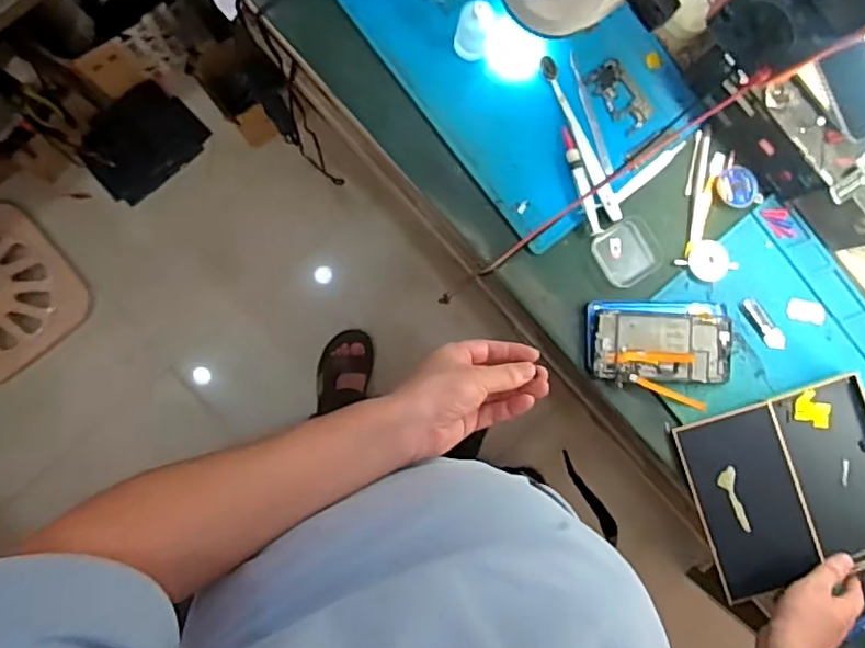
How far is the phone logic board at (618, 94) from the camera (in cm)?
70.7
